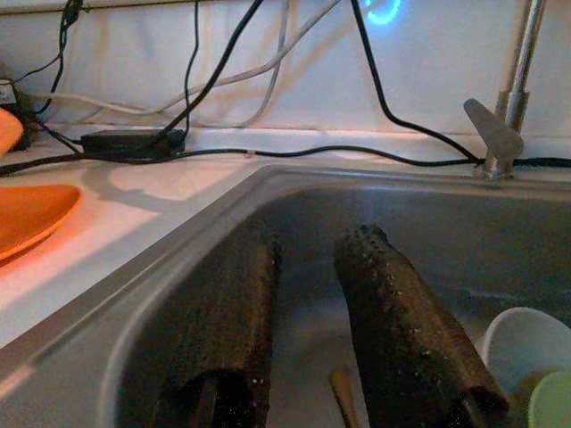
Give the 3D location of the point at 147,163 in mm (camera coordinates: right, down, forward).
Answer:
(-190, -63, 486)

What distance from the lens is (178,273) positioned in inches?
8.86

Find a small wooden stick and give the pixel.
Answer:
(341,396)

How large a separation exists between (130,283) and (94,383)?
7.3 centimetres

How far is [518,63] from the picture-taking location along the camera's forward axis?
1.200 ft

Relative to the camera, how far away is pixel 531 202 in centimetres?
36.3

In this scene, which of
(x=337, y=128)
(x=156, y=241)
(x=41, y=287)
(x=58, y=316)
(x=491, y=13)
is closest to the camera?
(x=58, y=316)

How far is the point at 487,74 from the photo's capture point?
1.369 feet

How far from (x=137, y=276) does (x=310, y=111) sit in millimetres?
354

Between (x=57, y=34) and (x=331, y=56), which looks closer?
(x=331, y=56)

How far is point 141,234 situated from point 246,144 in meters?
0.28

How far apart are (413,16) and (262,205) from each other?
29.0 centimetres

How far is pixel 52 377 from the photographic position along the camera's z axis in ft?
0.45

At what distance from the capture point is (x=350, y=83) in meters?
0.46

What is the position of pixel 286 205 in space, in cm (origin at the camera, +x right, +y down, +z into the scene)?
(0.1, -0.4, 37.7)

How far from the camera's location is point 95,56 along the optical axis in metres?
0.55

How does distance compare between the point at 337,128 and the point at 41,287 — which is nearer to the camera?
the point at 41,287

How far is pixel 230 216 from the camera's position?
312 mm
